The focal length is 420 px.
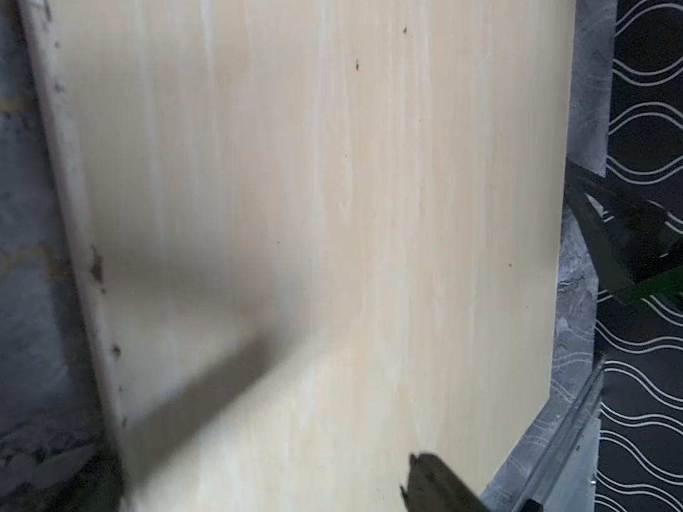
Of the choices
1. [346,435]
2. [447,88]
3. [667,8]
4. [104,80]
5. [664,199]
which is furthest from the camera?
[664,199]

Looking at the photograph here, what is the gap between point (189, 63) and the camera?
89 mm

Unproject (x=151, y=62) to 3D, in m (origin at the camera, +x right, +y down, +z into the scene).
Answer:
(-0.041, -0.039, 0.083)

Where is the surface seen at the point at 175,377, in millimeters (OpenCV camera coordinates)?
(-41, 28, 98)

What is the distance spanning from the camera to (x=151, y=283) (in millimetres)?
90

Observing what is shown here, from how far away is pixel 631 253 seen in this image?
306 mm

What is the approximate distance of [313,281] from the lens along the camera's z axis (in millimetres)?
128

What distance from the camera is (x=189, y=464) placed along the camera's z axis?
0.344ft

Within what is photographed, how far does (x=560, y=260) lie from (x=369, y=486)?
0.778 ft

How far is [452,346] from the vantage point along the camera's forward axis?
209 millimetres

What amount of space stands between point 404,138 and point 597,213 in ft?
0.745

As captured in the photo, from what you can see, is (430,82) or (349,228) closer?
(349,228)

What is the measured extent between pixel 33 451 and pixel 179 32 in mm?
90

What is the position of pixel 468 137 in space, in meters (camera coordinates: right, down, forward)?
(0.053, -0.049, 0.194)

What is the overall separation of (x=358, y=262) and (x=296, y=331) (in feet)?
0.105

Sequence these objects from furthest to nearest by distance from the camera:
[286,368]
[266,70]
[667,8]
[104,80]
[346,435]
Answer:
[667,8]
[346,435]
[286,368]
[266,70]
[104,80]

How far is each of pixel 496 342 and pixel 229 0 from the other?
0.218 meters

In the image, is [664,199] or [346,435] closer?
[346,435]

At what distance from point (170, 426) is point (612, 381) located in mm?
536

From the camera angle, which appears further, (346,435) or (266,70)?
(346,435)

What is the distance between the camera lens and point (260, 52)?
10.2 centimetres

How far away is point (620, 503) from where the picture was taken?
0.545 meters

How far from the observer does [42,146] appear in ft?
0.241
